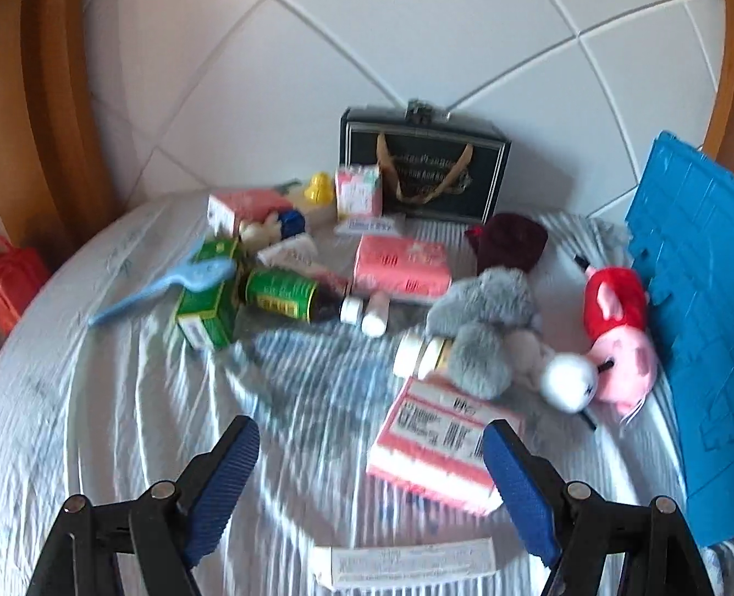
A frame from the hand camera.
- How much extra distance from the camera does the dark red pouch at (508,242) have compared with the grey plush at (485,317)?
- 15.7 cm
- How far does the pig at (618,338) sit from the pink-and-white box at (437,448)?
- 26.5 cm
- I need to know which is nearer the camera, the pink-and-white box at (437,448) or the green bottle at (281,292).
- the pink-and-white box
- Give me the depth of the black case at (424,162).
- 52.4 cm
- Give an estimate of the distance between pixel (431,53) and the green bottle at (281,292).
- 52.9 cm
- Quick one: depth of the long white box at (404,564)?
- 20.1 cm
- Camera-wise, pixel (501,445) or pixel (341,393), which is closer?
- pixel (501,445)
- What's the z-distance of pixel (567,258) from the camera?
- 53.5 cm
